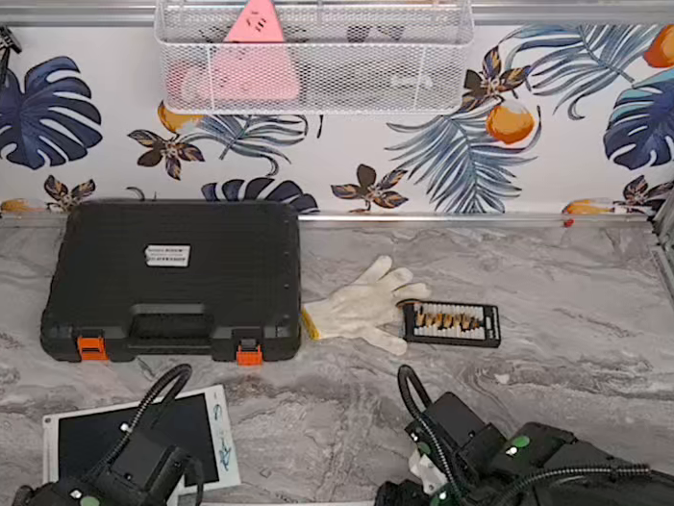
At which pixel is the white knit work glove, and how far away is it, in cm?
(368, 307), 112.1 cm
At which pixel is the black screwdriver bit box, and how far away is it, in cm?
(479, 325), 108.1 cm
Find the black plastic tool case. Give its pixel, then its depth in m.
(162, 279), 1.082 m
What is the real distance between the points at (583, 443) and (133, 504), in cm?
39.9
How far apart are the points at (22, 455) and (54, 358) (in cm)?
15.0
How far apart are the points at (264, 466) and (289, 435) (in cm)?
6.0
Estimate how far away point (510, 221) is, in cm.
128.4
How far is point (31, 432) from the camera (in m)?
0.994
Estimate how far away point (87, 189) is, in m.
1.245
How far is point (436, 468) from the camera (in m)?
0.708
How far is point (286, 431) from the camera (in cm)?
99.1
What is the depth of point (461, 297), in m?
1.142
